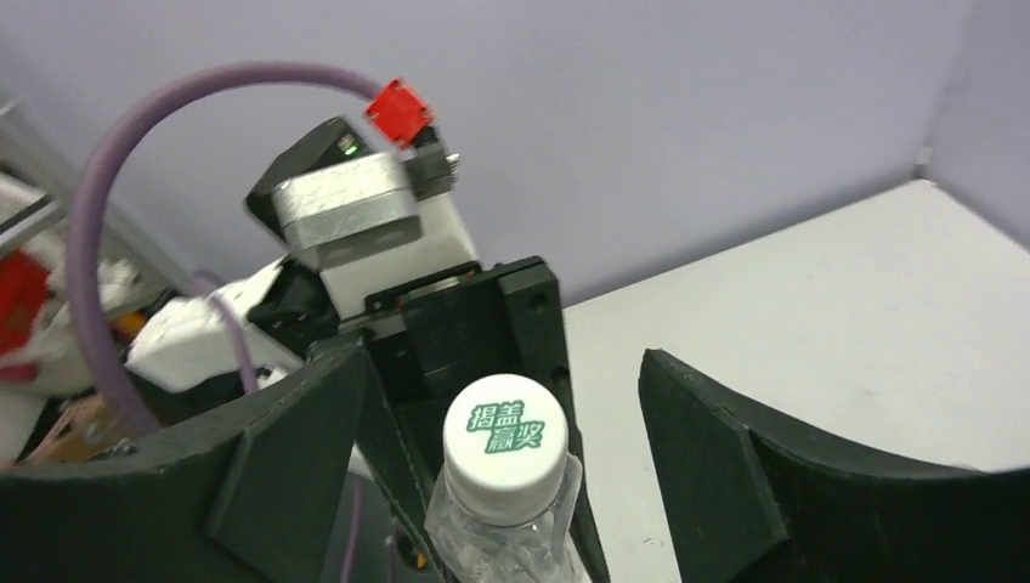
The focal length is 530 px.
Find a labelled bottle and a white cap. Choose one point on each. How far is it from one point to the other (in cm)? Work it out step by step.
Labelled bottle: at (505, 492), depth: about 11.8 cm
White cap: at (505, 428), depth: about 12.5 cm
Gap in the image plane: about 1.3 cm
Depth gap = 12.5 - 11.8 = 0.7 cm
Total distance = sqrt(gap in the image plane^2 + depth gap^2) = sqrt(1.3^2 + 0.7^2) = 1.5 cm
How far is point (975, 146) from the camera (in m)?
0.695
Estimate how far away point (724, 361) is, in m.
0.698
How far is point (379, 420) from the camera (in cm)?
19.9
